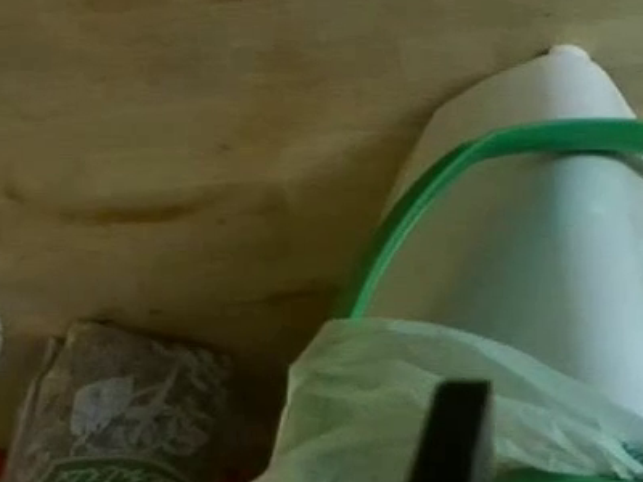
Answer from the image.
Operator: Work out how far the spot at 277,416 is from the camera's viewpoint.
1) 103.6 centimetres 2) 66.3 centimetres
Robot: 2)
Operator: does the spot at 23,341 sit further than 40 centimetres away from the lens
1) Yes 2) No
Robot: 1)
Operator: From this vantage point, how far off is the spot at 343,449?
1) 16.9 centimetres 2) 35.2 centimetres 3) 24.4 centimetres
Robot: 2)
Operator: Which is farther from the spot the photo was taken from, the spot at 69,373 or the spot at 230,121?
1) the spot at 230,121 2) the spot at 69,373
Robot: 2)
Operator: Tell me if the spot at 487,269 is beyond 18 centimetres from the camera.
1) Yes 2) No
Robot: 1)
